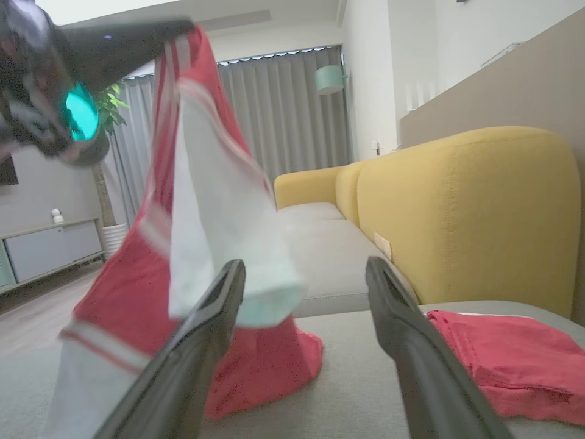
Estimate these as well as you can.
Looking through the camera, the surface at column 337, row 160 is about 12.8ft away.
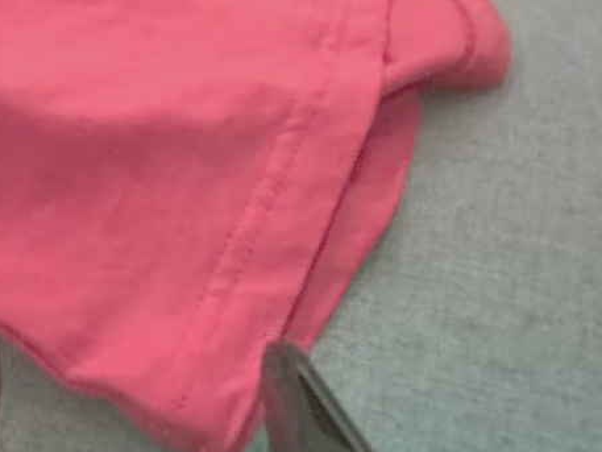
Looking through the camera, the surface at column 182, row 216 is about 0.5ft away.
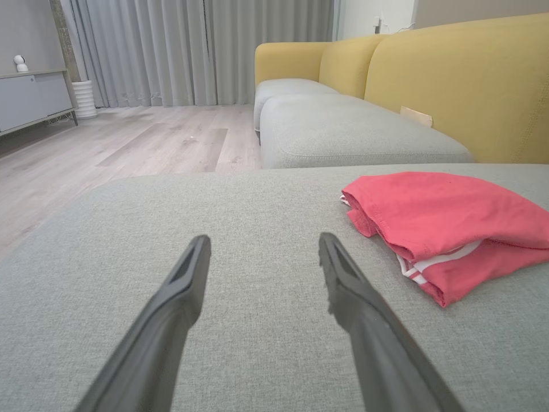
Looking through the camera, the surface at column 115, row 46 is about 11.0ft away.
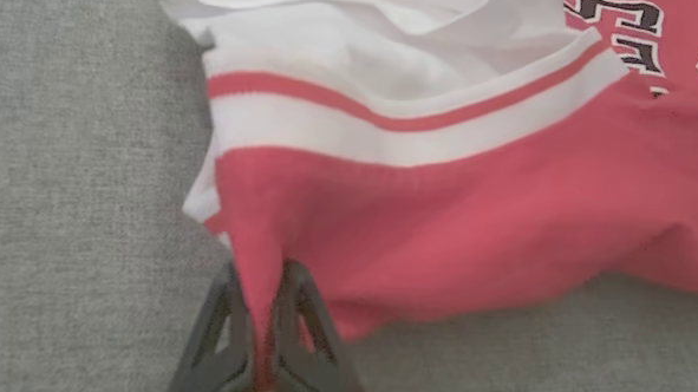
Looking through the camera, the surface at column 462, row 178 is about 0.5ft away.
